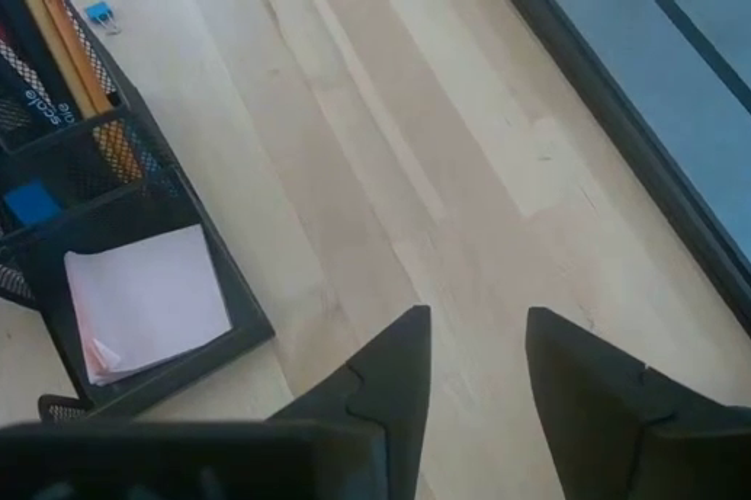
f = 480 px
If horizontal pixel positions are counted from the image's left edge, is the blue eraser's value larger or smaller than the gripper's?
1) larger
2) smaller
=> 2) smaller
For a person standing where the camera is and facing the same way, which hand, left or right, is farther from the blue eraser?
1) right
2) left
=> 1) right
